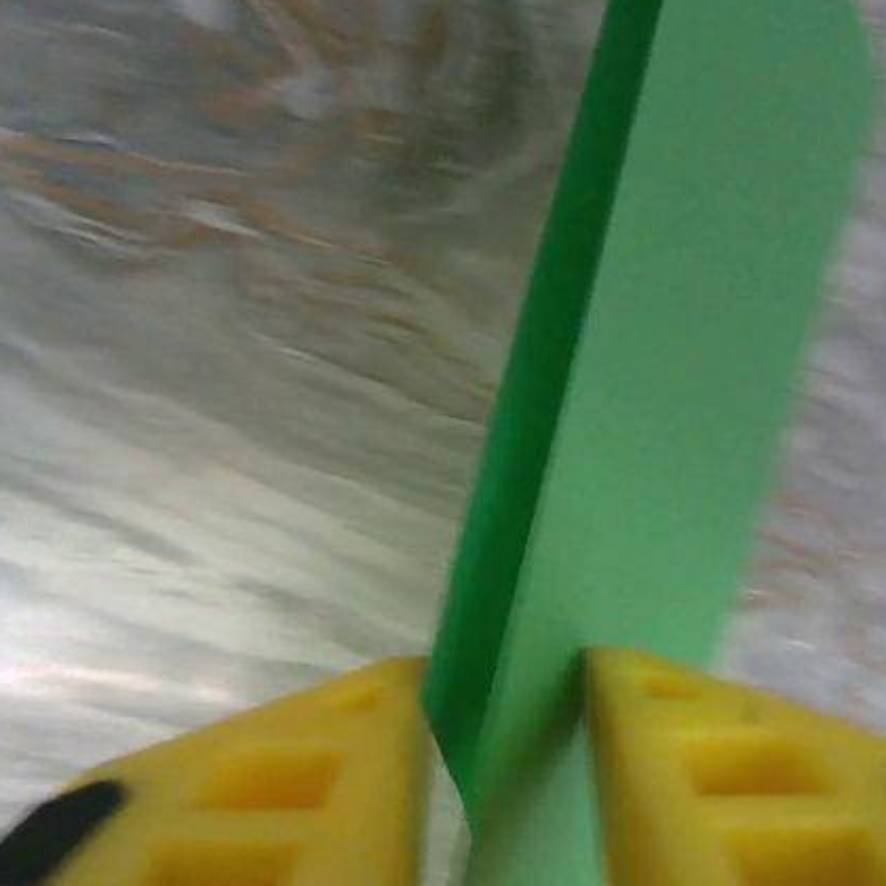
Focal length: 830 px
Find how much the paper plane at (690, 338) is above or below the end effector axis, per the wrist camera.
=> Up 3.1 cm
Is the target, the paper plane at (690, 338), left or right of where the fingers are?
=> Right
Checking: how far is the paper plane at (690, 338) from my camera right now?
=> 10.7 cm
